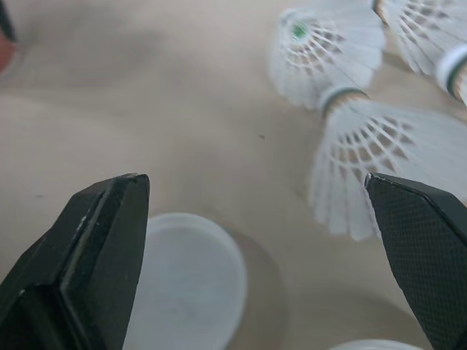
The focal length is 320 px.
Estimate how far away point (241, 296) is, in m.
0.13
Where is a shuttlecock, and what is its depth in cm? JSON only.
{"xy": [330, 41], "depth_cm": 18.3}
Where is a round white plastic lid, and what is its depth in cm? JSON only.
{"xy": [191, 292], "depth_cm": 13.5}
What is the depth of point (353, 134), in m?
0.15
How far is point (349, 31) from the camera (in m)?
0.18
